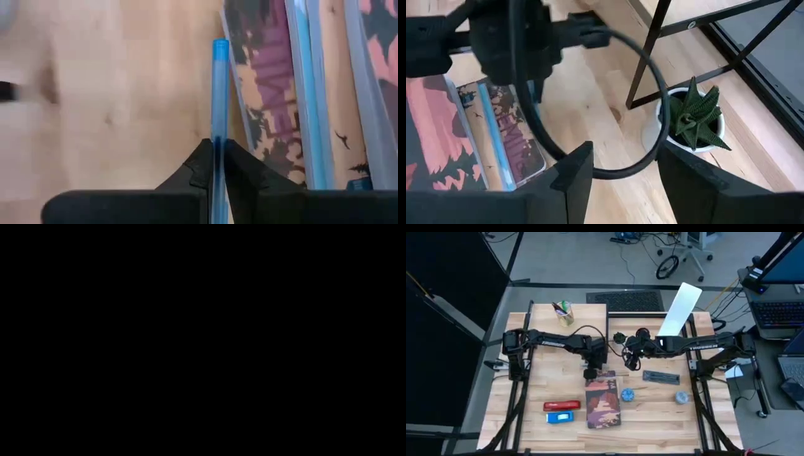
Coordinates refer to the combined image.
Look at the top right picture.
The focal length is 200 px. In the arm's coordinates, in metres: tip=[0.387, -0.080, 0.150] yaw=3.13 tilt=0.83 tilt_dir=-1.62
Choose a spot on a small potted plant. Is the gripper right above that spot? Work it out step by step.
Small potted plant: pixel (693, 118)
Where the gripper would land: (609, 185)
Gap right in the image ≈ 0.080 m
Gap up in the image ≈ 0.054 m
Image right, in the arm's axes = (cos(yaw), sin(yaw)) = (cos(3.13), sin(3.13)) = (-1.000, 0.012)
Image up, in the arm's axes = (-sin(yaw), cos(yaw)) = (-0.012, -1.000)
Move = gap right × image right + gap up × image up = 0.080 × (-1.000, 0.012) + 0.054 × (-0.012, -1.000) = (-0.081, -0.053) m
Goal = tip + move = (0.387, -0.080) + (-0.081, -0.053) = (0.306, -0.133) m
Length of the move = √((-0.081)² + (-0.053)²) = 0.097 m
Lined up (within 0.02 m)? 0.097 ≥ 0.02, so no
